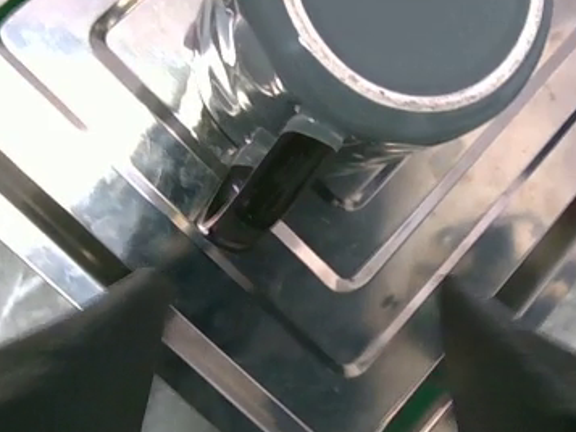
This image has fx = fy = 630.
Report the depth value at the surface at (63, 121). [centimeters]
21.3 centimeters
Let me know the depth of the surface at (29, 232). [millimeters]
206 millimeters
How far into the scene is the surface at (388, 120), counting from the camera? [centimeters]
14.5 centimeters
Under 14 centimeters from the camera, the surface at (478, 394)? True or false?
true
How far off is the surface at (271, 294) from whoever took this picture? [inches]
9.0 inches
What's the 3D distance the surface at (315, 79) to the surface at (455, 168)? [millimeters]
121 millimeters
